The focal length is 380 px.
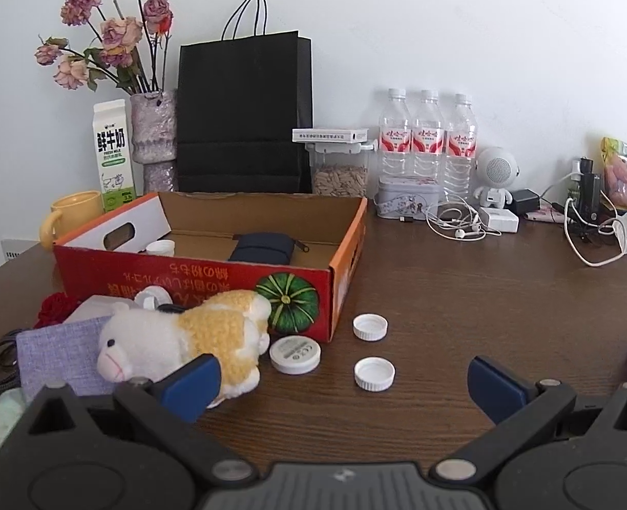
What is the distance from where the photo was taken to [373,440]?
0.22 m

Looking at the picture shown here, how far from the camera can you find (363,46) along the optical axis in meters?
0.66

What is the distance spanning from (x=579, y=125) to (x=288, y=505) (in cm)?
84.8

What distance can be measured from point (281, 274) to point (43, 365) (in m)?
0.20

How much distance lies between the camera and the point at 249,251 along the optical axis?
0.43 metres

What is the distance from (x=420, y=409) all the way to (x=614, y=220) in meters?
0.52

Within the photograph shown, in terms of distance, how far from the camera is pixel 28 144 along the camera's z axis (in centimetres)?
91.4

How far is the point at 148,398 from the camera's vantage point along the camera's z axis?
0.08 metres

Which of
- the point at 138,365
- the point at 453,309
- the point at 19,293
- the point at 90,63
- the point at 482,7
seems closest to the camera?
the point at 138,365

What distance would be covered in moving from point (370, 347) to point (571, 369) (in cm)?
18.2

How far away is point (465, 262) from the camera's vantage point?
0.47m

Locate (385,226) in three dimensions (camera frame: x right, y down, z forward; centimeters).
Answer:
(11.5, -4.6, 60.6)

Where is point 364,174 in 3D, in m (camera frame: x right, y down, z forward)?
(0.087, -0.140, 0.647)

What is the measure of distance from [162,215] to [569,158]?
2.575ft

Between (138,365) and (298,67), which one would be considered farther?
(298,67)

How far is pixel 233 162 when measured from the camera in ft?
2.27

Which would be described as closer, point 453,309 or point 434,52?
point 453,309

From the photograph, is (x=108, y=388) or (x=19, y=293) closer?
(x=108, y=388)

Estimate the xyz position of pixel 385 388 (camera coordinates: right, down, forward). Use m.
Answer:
(0.052, 0.099, 0.267)

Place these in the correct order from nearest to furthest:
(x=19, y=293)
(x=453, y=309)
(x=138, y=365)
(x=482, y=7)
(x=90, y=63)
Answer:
(x=138, y=365) < (x=453, y=309) < (x=19, y=293) < (x=482, y=7) < (x=90, y=63)

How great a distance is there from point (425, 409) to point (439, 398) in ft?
0.06

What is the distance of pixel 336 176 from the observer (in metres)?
0.65

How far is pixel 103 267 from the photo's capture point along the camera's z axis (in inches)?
13.73
